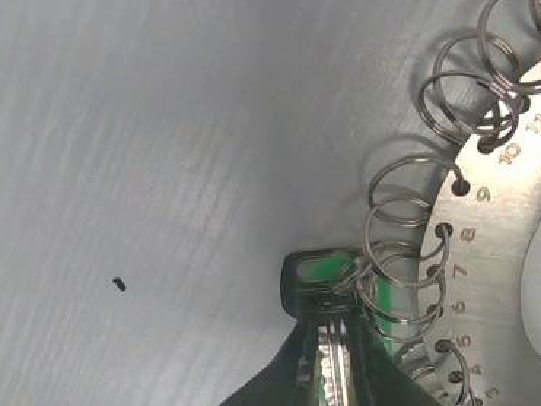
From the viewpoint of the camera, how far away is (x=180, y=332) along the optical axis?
152 mm

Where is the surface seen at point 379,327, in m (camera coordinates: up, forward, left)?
(-0.033, 0.144, -0.029)

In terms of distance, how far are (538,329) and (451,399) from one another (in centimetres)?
3.2

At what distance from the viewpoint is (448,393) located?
5.98 inches

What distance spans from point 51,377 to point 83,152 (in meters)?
0.066

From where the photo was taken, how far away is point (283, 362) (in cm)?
10.5

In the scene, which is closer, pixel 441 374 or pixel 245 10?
pixel 245 10

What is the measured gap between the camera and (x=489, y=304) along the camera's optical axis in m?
0.144

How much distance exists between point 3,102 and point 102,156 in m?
0.023

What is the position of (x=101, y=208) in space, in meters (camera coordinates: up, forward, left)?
(-0.002, 0.141, 0.040)

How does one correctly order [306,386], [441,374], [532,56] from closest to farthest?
1. [306,386]
2. [532,56]
3. [441,374]

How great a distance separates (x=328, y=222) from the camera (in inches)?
5.45

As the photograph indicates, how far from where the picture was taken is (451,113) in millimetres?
128

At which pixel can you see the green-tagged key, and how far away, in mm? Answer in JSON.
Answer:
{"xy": [334, 269], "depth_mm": 138}

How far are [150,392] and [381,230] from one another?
7.9cm

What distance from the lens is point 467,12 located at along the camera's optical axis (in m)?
0.120

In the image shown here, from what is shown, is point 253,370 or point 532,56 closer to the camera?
point 532,56

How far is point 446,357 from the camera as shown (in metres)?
0.148
